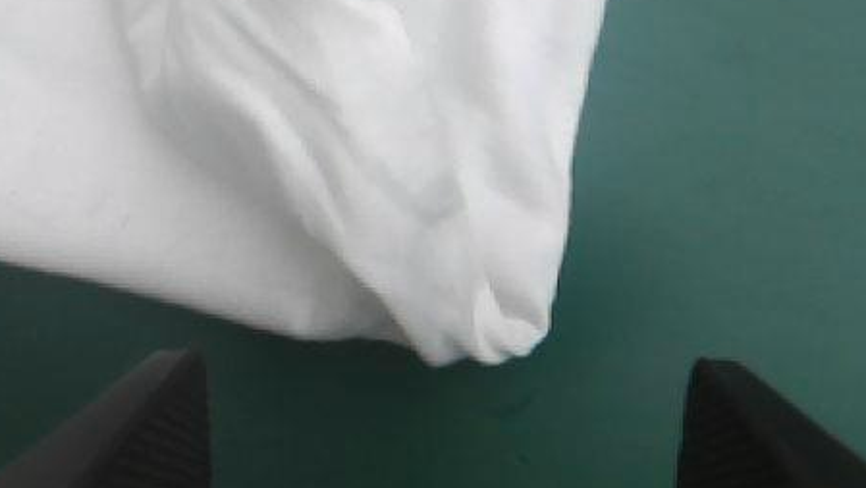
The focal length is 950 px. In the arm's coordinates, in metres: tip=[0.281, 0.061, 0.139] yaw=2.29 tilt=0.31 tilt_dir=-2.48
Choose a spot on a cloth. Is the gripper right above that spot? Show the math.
Cloth: pixel (213, 33)
Going straight down, the gripper lands at: (438, 347)
Offset right in the image ~ -0.040 m
Offset up in the image ~ 0.053 m
Image right, in the arm's axes = (cos(yaw), sin(yaw)) = (cos(2.29), sin(2.29)) = (-0.659, 0.752)
Image up, in the arm's axes = (-sin(yaw), cos(yaw)) = (-0.752, -0.659)
Move = offset right * image right + offset up * image up = -0.040 * (-0.659, 0.752) + 0.053 * (-0.752, -0.659) = (-0.013, -0.065) m
Goal = tip + move = (0.281, 0.061) + (-0.013, -0.065) = (0.268, -0.004) m
Distance to move = sqrt((-0.013)**2 + (-0.065)**2) = 0.066 m
Lined up (within 0.02 m)? 0.066 >= 0.02, so no
